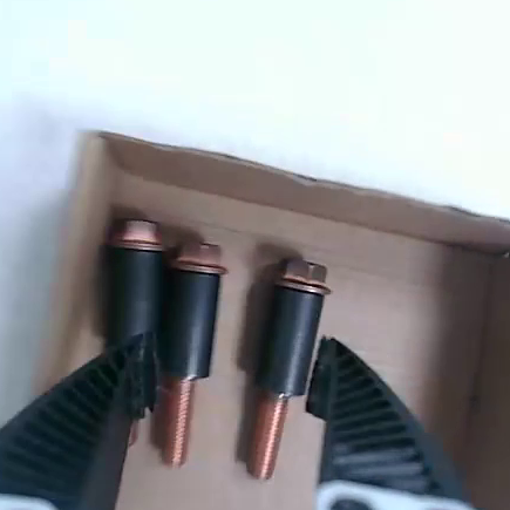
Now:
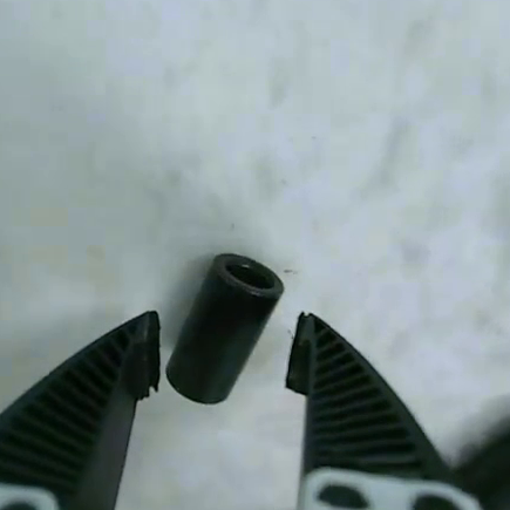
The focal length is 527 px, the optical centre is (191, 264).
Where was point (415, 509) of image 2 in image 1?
on the gripper
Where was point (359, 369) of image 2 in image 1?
on the gripper
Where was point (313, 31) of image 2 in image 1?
out of view
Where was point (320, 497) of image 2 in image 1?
on the gripper
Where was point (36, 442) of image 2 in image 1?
on the gripper
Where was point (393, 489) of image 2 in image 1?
on the gripper
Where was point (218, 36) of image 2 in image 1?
out of view
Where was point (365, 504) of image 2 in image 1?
on the gripper
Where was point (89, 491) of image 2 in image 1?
on the gripper
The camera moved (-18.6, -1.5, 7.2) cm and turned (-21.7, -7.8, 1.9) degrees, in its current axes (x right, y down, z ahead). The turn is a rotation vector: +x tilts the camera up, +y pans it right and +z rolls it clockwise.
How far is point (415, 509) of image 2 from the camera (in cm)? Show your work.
In image 1: it moves with the camera, so can't triangulate
Depth by eye ≈ 7.4 cm
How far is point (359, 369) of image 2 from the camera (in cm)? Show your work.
In image 1: it moves with the camera, so can't triangulate
Depth by eye ≈ 10.8 cm
